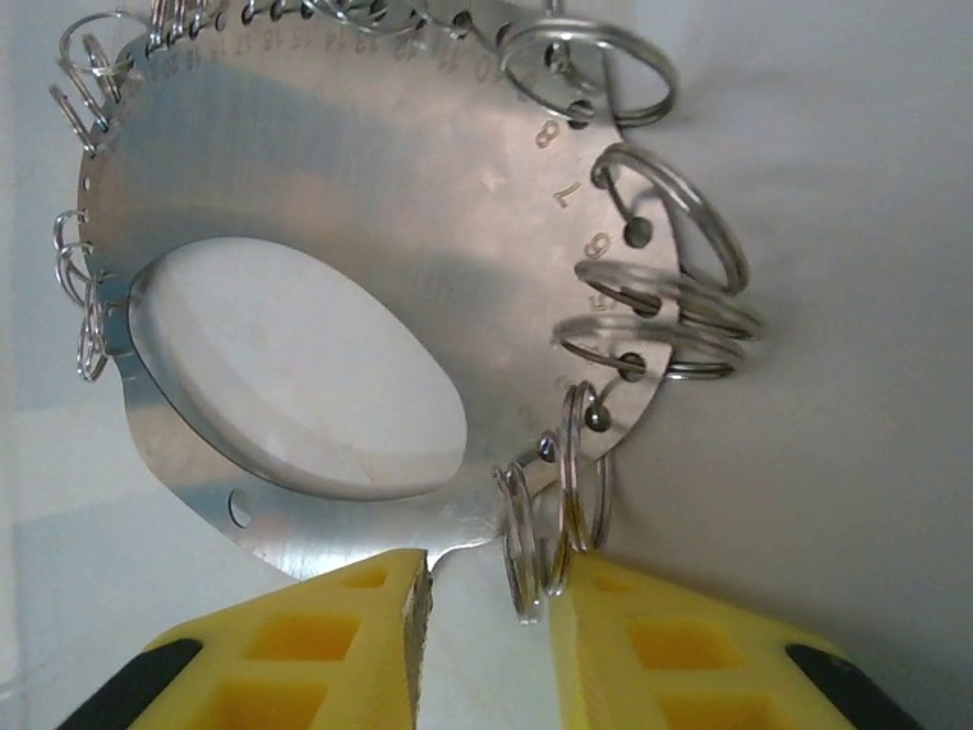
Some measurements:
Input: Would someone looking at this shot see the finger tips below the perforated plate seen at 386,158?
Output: yes
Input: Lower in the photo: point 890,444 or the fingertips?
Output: the fingertips
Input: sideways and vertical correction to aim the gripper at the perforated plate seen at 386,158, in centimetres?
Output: left 1.8 centimeters and up 5.8 centimeters
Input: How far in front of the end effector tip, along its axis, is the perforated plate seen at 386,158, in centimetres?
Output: 3.8 centimeters
